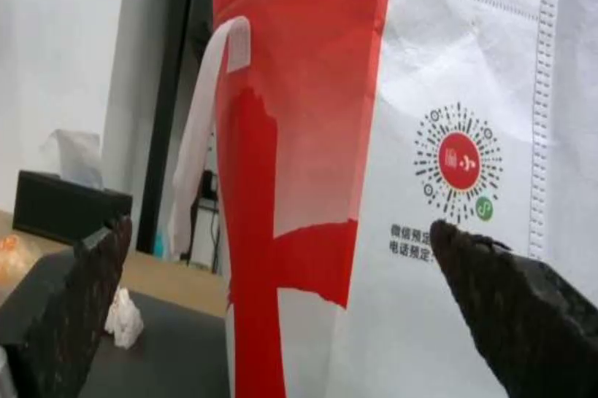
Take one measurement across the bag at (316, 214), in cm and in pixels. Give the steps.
Physical size: about 22.7 cm
Edge pixels: (172, 212), (562, 218)
Size in the image = sqrt((562 - 172)^2 + (218 - 212)^2) = 390 px
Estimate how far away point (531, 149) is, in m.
0.181
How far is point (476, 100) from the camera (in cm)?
18.0
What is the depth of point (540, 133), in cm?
18.3
